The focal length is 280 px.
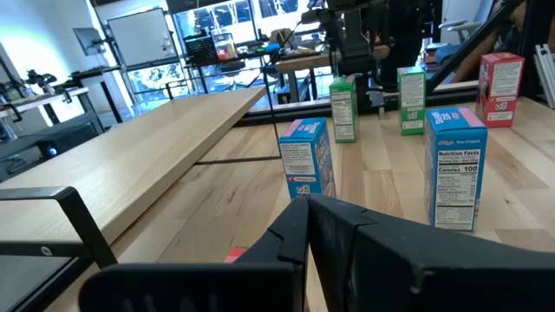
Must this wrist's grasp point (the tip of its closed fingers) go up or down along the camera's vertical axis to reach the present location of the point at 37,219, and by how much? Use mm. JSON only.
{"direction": "down", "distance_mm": 24}

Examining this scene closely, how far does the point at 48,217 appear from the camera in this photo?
19.7 centimetres

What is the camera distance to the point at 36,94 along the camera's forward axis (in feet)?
9.979

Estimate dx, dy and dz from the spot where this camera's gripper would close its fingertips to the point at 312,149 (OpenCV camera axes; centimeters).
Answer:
(2.6, -2.9, 20.7)

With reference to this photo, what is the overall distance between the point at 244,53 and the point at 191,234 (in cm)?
320.0

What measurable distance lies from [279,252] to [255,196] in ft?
1.322

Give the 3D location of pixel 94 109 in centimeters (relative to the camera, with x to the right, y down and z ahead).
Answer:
(-238.4, -63.0, 356.6)

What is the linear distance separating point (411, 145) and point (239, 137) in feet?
1.364

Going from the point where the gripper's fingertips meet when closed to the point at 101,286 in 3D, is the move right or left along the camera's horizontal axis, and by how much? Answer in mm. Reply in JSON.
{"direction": "left", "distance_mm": 33}

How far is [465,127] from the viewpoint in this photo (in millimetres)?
261

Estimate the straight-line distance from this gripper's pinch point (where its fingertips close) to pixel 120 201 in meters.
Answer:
0.154

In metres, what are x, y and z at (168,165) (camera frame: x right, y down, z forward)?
(-0.097, 0.006, 0.245)

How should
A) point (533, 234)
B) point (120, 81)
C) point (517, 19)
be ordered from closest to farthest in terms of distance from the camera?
point (533, 234), point (517, 19), point (120, 81)

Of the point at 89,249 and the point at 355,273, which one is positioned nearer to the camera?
the point at 355,273

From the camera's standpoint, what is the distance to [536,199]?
330 millimetres

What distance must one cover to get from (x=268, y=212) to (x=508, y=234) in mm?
284

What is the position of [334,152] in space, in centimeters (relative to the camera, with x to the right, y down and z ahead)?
(10.5, -1.1, 54.6)

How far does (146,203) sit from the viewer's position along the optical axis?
0.675 feet

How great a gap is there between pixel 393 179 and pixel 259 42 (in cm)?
327.9

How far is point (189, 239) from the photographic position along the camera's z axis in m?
0.390

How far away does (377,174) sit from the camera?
1.471 ft

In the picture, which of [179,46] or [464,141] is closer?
[464,141]

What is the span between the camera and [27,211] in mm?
210

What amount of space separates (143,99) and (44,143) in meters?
1.426

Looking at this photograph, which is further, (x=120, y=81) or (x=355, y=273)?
(x=120, y=81)

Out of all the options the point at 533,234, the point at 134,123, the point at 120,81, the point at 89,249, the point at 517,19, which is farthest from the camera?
the point at 120,81

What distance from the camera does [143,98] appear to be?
3986 millimetres
